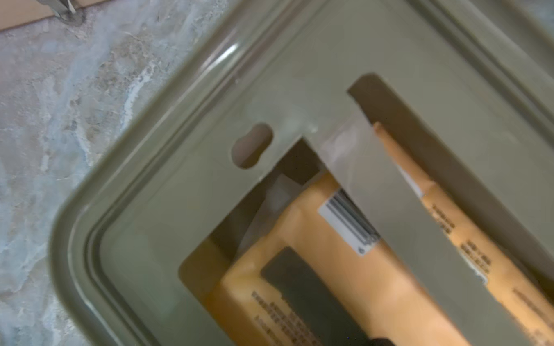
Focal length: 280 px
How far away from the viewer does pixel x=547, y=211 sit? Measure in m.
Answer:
0.080
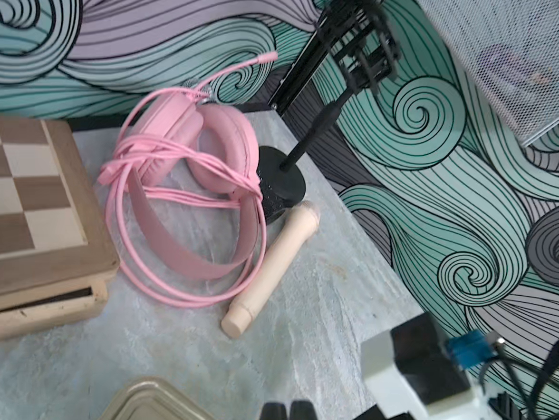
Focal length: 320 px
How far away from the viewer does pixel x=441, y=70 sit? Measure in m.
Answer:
0.540
